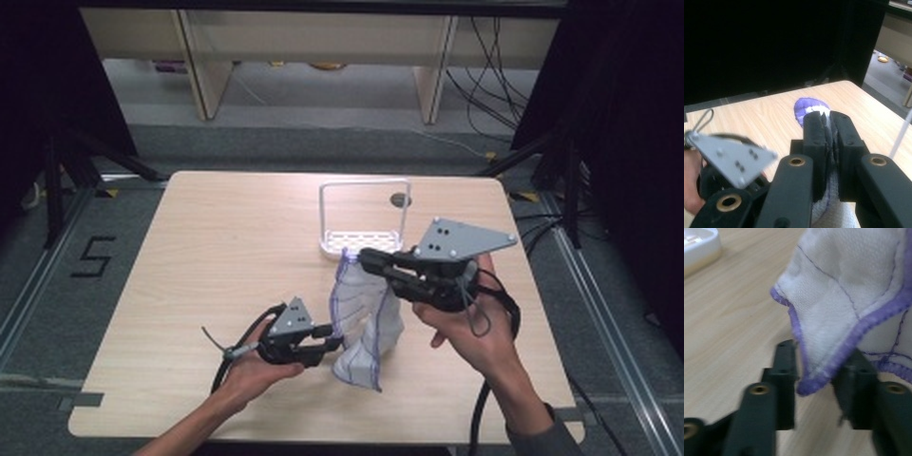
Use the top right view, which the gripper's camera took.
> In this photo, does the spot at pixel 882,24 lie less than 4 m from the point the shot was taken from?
Yes
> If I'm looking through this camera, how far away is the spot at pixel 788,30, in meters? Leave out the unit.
1.250
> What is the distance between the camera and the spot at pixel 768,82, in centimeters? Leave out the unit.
141.5
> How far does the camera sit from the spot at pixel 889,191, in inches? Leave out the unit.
2.2
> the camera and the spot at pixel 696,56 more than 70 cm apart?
Yes
